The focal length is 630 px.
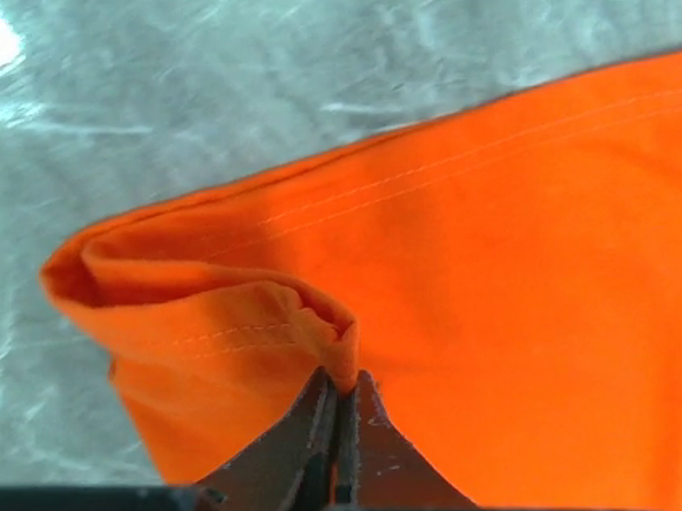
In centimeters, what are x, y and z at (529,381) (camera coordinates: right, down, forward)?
(7.6, 5.0, 24.6)

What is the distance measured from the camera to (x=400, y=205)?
0.669 feet

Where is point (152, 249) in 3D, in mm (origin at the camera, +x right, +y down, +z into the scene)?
(-56, -2, 191)

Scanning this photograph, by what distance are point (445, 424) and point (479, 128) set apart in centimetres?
11.7

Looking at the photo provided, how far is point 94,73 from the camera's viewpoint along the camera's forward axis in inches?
6.69

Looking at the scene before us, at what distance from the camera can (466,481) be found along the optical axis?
262mm

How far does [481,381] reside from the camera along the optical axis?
0.241 metres

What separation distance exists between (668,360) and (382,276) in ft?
0.446

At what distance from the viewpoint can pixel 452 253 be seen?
0.706 feet

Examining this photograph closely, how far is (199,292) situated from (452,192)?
0.086 metres

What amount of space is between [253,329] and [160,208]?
4.5 cm

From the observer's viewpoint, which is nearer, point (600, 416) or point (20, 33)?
point (20, 33)

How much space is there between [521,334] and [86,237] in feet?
0.507

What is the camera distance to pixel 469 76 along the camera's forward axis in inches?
7.59

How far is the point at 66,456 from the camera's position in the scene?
216 mm

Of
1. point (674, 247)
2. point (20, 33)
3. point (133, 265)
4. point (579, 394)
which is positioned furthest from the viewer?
point (579, 394)

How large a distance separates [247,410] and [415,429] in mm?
77

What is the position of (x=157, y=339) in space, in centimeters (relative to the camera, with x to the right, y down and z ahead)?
(-5.2, 2.4, 18.2)

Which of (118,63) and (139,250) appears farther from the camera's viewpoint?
(139,250)

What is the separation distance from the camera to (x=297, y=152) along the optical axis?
191 mm

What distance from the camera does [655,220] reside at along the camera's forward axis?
9.00 inches

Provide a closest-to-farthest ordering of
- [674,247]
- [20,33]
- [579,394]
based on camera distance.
[20,33] → [674,247] → [579,394]
